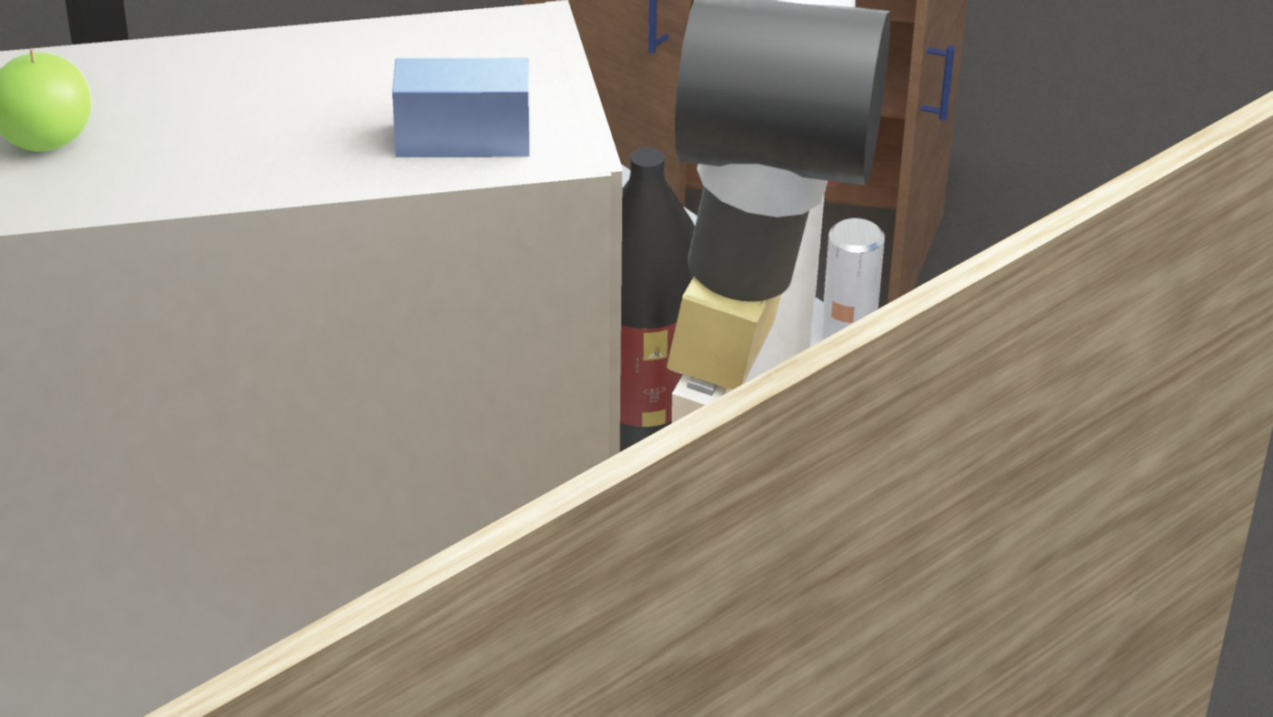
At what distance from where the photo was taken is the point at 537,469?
1.897 m

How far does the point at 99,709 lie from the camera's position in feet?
6.463

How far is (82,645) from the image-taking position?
75.71 inches

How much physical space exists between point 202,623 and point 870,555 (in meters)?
0.545

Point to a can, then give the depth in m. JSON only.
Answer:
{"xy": [852, 274], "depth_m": 2.358}

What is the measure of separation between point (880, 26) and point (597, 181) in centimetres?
30.3

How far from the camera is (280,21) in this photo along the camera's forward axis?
4053 millimetres

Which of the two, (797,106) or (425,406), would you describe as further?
(425,406)

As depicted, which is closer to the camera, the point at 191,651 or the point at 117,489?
the point at 117,489

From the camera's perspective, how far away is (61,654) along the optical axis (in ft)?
6.315

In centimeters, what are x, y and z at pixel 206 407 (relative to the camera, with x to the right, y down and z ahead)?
(-31.3, 3.5, 179.8)

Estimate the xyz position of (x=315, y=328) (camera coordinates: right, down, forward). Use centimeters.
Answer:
(-23.1, -2.1, 177.2)

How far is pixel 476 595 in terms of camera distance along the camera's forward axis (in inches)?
57.13

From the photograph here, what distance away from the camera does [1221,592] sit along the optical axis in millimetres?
2190

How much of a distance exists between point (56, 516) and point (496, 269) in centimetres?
38.3

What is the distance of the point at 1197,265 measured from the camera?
1849 mm

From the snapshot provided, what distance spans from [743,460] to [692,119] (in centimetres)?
22.2

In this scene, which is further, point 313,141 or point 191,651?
point 191,651
